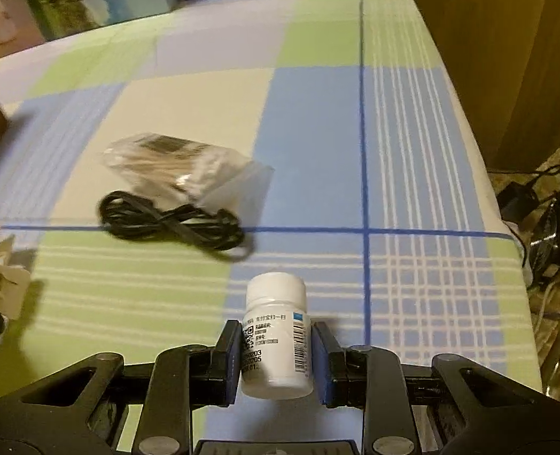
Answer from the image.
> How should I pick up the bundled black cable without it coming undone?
Grip it around the middle where it is gathered together, so the loops on either side stay in place.
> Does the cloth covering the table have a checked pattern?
Yes, it has a checked pattern with blocks of blue, green and pale colours.
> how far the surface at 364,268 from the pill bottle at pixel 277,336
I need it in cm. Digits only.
9.8
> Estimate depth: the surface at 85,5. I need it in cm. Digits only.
43.0
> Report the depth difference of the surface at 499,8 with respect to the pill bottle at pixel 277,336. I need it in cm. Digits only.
37.2
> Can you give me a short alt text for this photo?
A black two-fingered gripper around a small white bottle on a checked tablecloth, with a bundled black cable and a clear plastic packet behind it.
